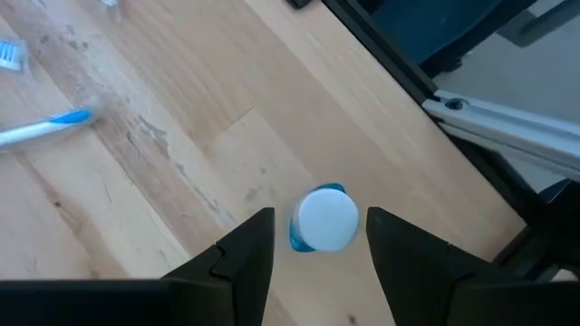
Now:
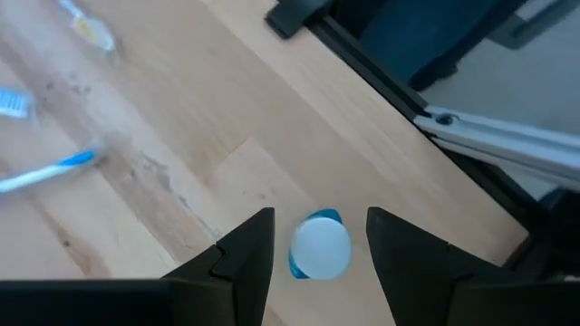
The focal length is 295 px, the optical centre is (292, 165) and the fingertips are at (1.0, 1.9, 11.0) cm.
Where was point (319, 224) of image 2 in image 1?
[323, 194]
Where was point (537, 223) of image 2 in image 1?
[535, 215]
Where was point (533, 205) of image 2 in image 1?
[532, 196]
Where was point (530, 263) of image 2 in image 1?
[524, 256]
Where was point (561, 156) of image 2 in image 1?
[572, 146]
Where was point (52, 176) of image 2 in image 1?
[45, 133]
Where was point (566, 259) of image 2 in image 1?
[564, 253]
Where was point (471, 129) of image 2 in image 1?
[480, 115]
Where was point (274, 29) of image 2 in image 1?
out of view
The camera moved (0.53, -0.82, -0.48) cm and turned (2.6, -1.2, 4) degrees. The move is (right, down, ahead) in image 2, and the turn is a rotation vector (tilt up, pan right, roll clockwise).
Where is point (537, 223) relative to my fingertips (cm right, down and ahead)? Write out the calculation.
Match in image 1: (535, 215)
Lens distortion: small
With the camera's turn undone = (535, 215) rotated by (-2.6, 1.2, -4) degrees = (551, 212)
Shift in x = 551 − 537 = 14 px
Pixels from centre = 551 − 292 = 259 px
Depth = (focal length × move right − pixels from centre × move ahead) ÷ shift = (295 × 0.53 − 259 × (-0.48)) ÷ 14 = (156.35 − (-124.32)) ÷ 14 = 280.67 ÷ 14 = 20.0 cm
Right of the camera ≈ 16.9 cm
Down from the camera ≈ 4.0 cm
From the fingertips = (right, down, depth) − fingertips = (16.9, 4.0, 20.0) − (1.0, 1.9, 11.0) = (15.9, 2.1, 9.0) cm
Between the fingers? no
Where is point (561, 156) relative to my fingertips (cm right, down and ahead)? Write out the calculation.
Match in image 1: (572, 146)
Lens distortion: small
With the camera's turn undone = (572, 146) rotated by (-2.6, 1.2, -4) degrees = (581, 139)
Shift in x = 581 − 561 = 20 px
Pixels from centre = 581 − 292 = 289 px
Depth = (focal length × move right − pixels from centre × move ahead) ÷ shift = (295 × 0.53 − 289 × (-0.48)) ÷ 20 = (156.35 − (-138.72)) ÷ 20 = 295.07 ÷ 20 = 14.8 cm
Right of the camera ≈ 13.7 cm
Down from the camera ≈ -0.5 cm
From the fingertips = (right, down, depth) − fingertips = (13.7, -0.5, 14.8) − (1.0, 1.9, 11.0) = (12.7, -2.4, 3.8) cm
Between the fingers? no
